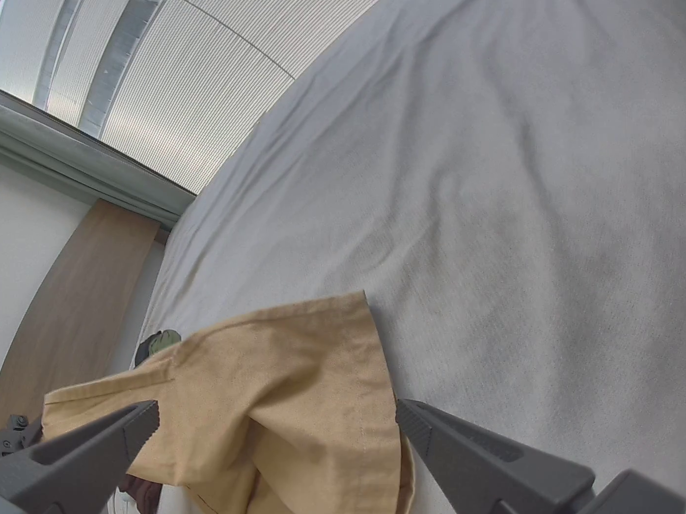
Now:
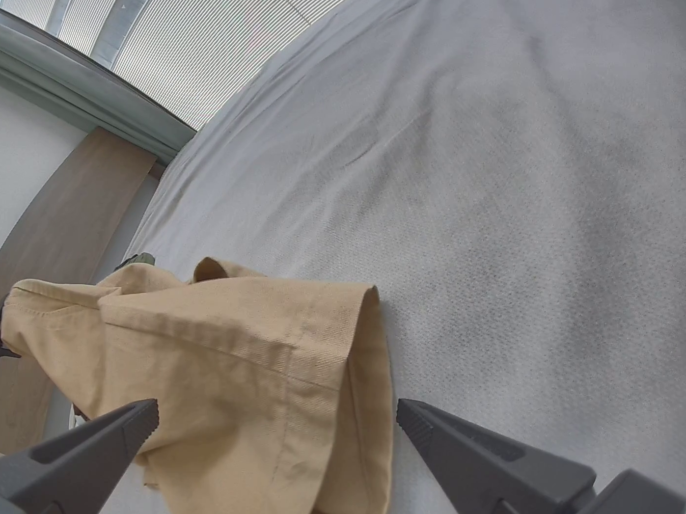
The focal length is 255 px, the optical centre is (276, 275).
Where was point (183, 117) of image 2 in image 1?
[180, 181]
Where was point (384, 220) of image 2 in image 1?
[411, 329]
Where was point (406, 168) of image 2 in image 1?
[424, 280]
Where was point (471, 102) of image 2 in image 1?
[473, 211]
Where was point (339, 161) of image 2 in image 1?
[361, 264]
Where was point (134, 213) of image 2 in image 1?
[145, 281]
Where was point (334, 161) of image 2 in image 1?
[357, 263]
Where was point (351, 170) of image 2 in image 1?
[375, 276]
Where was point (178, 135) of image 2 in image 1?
[178, 200]
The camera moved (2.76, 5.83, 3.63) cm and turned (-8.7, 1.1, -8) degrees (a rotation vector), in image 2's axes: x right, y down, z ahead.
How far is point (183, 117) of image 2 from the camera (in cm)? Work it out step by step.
Match in image 1: (180, 181)
Lens distortion: too large to triangulate
Depth ≈ 117.6 cm
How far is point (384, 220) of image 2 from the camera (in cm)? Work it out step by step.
Match in image 1: (411, 329)
Lens distortion: too large to triangulate
Depth ≈ 14.0 cm
